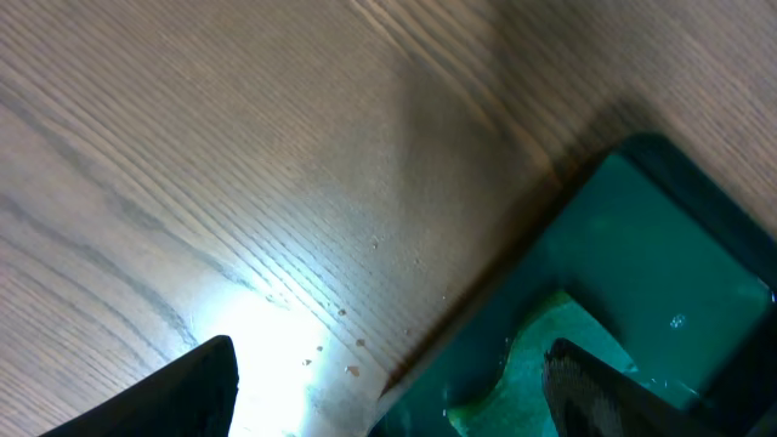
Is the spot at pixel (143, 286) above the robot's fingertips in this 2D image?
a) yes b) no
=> a
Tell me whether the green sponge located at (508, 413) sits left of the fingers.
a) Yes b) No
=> b
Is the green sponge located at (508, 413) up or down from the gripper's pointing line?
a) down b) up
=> a
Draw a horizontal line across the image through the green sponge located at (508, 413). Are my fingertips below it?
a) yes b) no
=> b
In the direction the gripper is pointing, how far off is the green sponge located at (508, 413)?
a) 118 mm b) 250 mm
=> a
